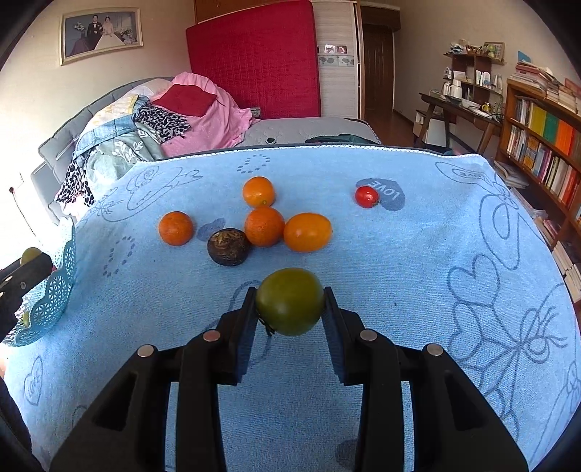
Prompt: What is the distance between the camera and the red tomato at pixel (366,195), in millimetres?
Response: roughly 233 mm

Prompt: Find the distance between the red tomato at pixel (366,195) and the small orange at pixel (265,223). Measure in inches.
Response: roughly 4.6 in

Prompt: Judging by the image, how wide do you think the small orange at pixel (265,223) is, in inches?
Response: roughly 1.4 in

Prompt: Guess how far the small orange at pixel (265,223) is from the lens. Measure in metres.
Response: roughly 0.195 m

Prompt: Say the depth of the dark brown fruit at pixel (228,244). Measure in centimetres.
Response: roughly 19.6 cm

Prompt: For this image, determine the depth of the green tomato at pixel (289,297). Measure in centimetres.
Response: roughly 9.8 cm

